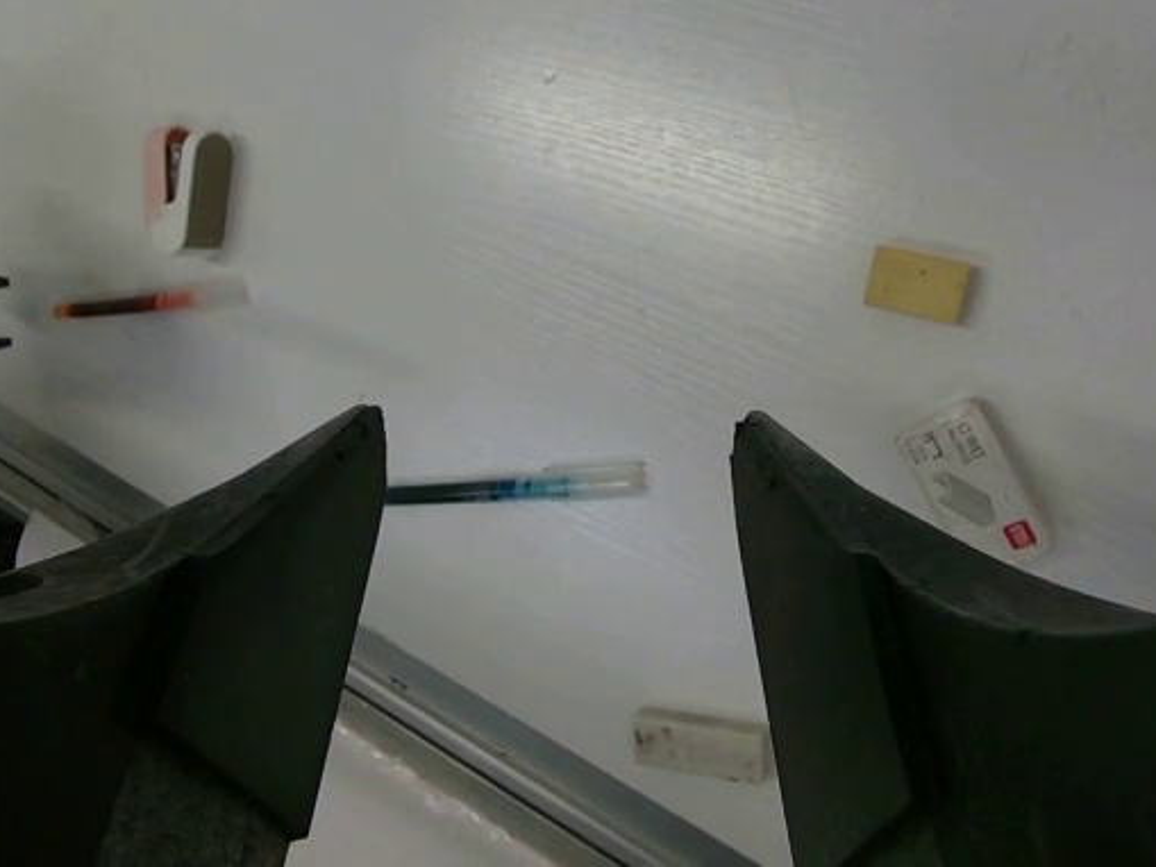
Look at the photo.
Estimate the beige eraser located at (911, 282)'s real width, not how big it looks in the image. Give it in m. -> Around 0.020 meters across.
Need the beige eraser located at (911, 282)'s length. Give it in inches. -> Around 1.3 inches, longest side.
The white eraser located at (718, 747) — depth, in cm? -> 35.5 centimeters.
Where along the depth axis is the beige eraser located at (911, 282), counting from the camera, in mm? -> The depth is 310 millimeters.
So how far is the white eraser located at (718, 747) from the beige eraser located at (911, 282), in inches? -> 7.8 inches
